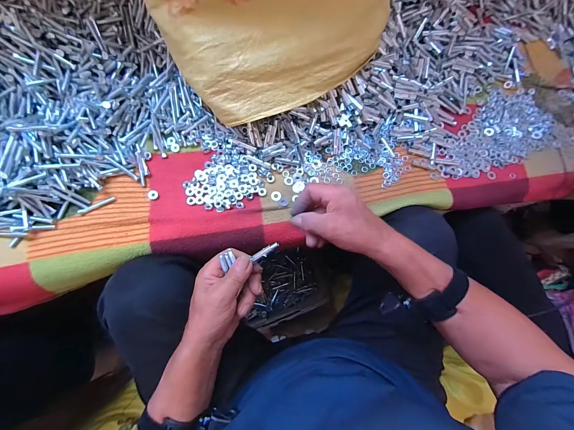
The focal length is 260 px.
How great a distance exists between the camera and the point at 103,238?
41.2 centimetres

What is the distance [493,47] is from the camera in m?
0.53

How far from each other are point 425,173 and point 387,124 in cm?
11.8

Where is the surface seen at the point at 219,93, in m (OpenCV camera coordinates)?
(-0.099, -0.180, 0.387)

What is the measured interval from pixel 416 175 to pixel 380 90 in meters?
0.17

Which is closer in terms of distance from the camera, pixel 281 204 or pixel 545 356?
pixel 545 356

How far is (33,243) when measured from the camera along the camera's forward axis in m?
0.41

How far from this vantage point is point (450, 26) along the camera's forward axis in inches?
19.79

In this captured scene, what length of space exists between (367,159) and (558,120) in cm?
42.9

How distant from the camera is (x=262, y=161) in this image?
1.528ft

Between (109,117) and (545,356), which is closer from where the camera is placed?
(545,356)

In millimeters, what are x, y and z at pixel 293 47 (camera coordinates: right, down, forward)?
(9, -248, 388)

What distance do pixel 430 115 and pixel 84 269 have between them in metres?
0.65

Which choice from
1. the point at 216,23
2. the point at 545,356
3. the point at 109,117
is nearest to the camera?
the point at 545,356

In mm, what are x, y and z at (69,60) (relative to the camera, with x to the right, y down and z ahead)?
(-343, -245, 416)

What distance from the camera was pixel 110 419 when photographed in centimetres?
58.4

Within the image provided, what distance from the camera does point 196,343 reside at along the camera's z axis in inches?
12.62

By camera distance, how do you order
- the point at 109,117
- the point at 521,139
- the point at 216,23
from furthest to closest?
the point at 521,139, the point at 109,117, the point at 216,23

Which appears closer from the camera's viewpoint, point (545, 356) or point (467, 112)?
point (545, 356)

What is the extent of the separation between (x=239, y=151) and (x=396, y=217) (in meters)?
0.29

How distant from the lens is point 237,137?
17.84 inches

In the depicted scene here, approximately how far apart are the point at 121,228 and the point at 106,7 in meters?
0.37

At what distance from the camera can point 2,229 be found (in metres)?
0.40
